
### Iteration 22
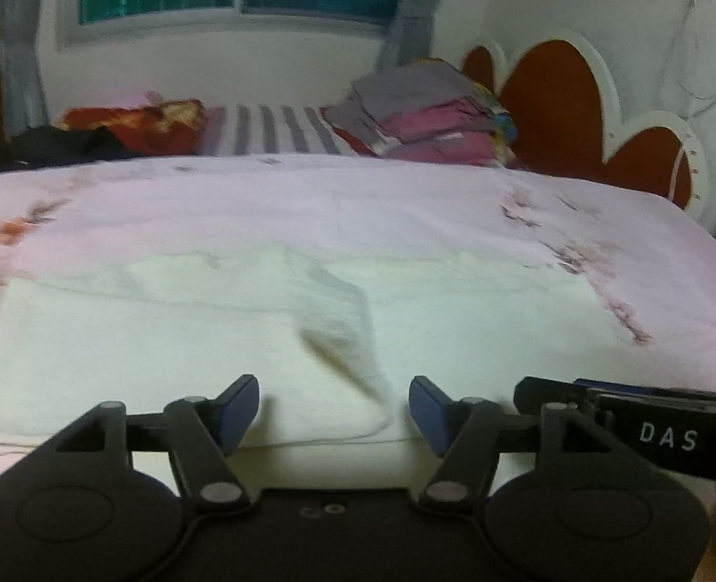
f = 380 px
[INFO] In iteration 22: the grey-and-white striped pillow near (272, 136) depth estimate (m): 1.28

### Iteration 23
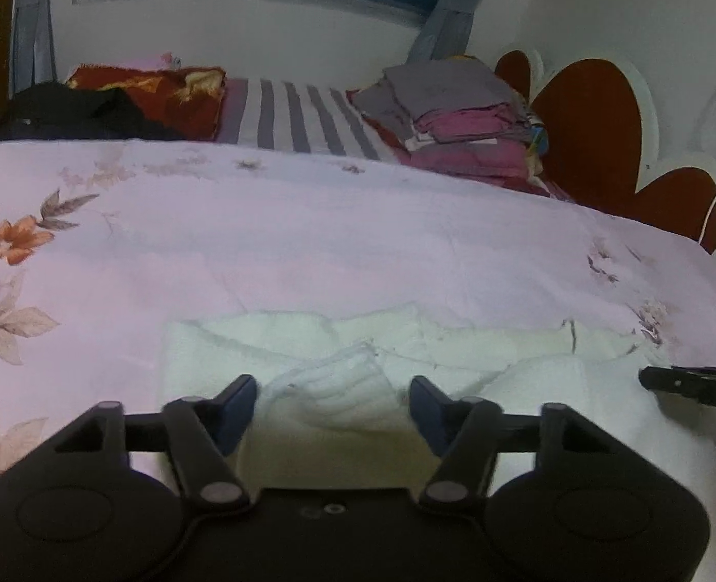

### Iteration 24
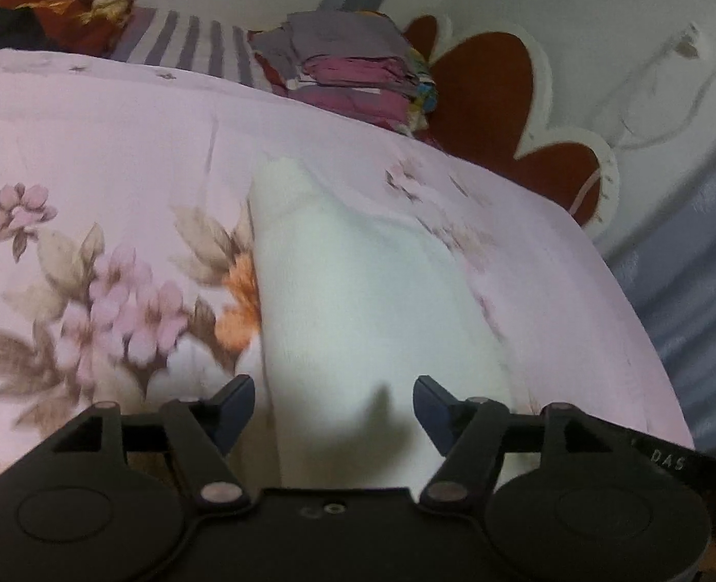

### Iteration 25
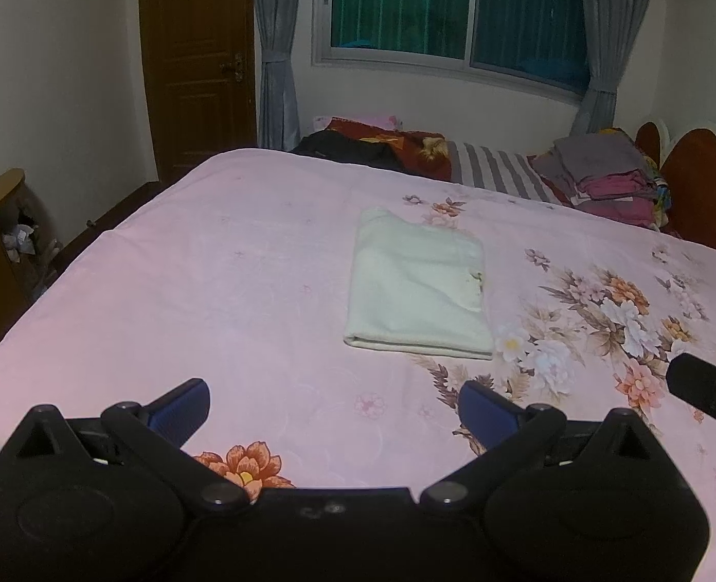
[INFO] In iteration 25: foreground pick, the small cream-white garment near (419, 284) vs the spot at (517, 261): small cream-white garment near (419, 284)
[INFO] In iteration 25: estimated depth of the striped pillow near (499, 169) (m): 1.78
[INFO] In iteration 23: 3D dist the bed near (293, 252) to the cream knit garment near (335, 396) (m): 0.12
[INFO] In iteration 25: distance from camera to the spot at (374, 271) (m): 0.50
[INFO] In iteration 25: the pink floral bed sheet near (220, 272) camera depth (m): 0.52
